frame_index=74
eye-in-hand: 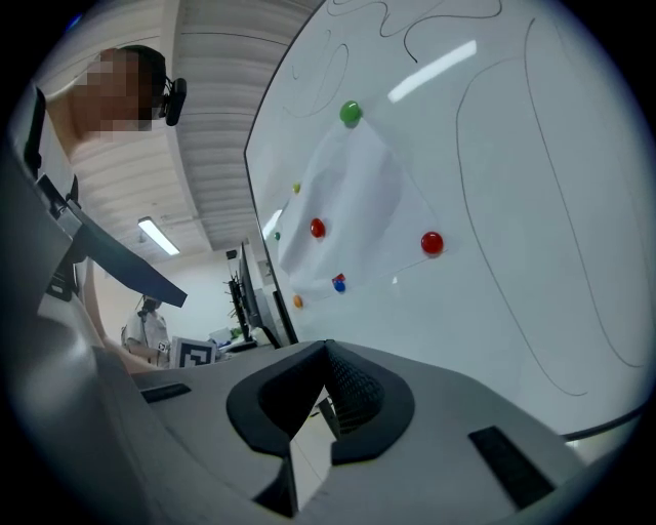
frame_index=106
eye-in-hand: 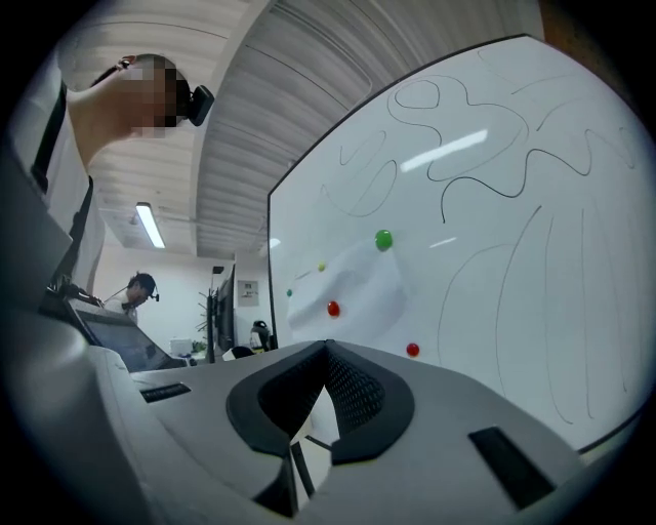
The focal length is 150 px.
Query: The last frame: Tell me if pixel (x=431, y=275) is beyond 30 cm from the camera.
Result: no
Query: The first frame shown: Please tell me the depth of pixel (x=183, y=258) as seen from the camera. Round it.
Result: 272 cm.
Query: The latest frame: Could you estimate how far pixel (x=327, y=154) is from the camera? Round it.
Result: It's about 43 cm away.
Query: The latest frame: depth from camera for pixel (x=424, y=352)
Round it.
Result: Its depth is about 19 cm.
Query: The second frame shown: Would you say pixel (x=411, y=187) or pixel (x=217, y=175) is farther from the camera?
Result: Farther: pixel (x=217, y=175)
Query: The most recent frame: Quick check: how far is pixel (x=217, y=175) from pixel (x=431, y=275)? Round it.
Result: Approximately 241 cm.
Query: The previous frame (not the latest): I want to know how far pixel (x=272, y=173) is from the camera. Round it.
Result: Roughly 36 cm from the viewpoint.
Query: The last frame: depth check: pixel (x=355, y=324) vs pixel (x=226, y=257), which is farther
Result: Pixel (x=226, y=257) sits farther back.
